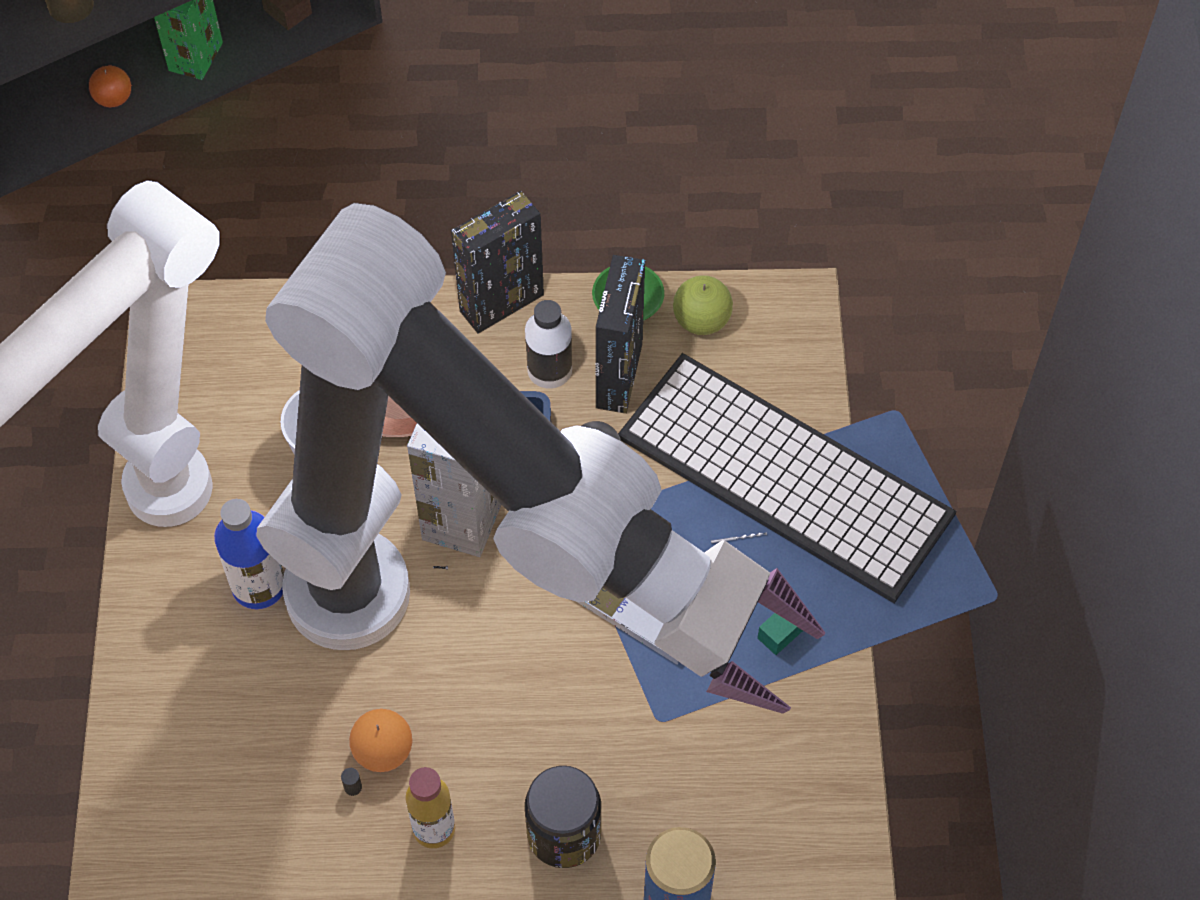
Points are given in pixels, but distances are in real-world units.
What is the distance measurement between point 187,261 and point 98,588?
51.95 inches

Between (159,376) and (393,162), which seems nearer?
(159,376)

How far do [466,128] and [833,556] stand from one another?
160.5 centimetres

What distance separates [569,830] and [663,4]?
211.3 cm

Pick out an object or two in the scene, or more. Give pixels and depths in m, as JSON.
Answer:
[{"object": "keyboard", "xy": [788, 477], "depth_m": 2.313}, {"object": "bottle", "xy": [430, 808], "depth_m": 2.036}]

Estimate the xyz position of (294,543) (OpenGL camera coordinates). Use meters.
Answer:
(-0.297, -0.091, -2.054)

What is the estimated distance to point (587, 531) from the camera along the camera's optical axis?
172.6cm

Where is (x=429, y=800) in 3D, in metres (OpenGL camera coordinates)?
(-0.163, -0.335, -2.023)

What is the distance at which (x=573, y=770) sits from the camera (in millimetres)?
2055

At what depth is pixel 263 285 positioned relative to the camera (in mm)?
2459

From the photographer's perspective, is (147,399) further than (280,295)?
Yes

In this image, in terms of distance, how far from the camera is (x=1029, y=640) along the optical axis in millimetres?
2763

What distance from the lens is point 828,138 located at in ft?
11.927

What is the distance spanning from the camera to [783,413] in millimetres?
2357

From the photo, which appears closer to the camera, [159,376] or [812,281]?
[159,376]

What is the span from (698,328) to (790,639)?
1.263 feet

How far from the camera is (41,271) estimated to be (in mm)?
3499

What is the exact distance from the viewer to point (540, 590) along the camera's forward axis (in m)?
2.265
